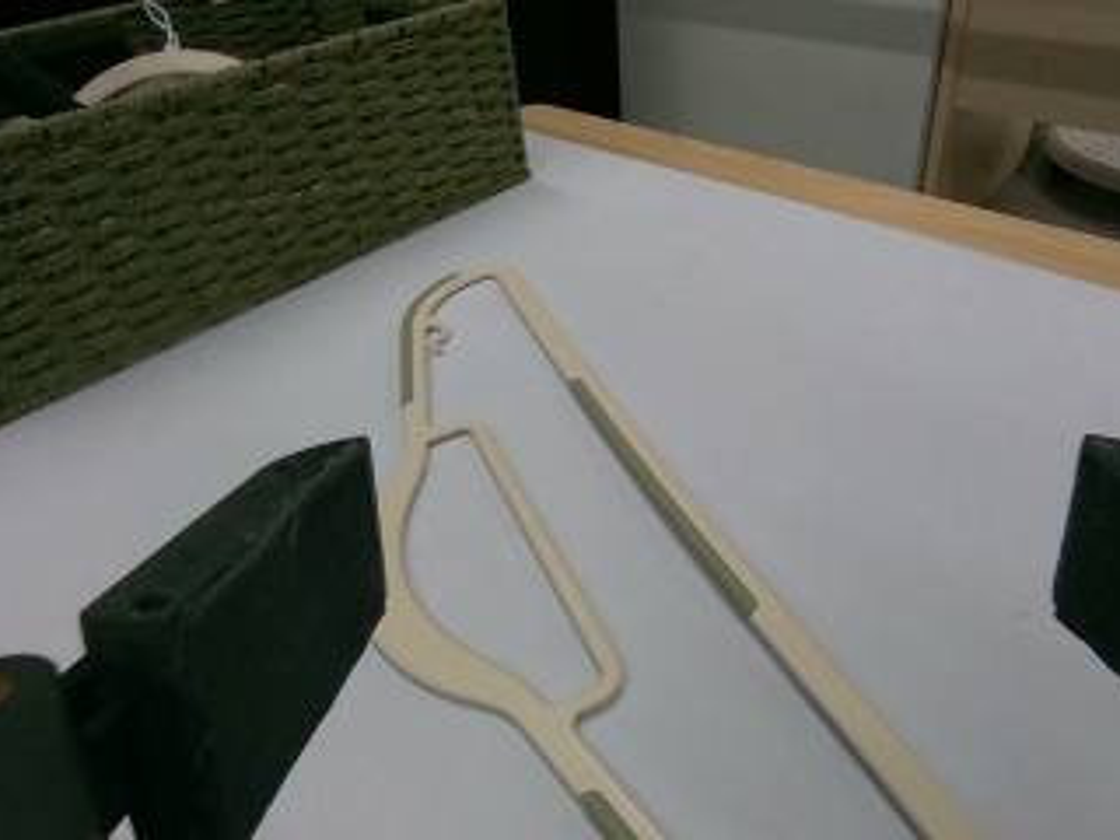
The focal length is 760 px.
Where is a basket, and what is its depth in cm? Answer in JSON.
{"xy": [225, 194], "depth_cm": 40.1}
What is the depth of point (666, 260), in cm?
44.2
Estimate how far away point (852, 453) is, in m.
0.310
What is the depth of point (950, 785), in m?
0.207
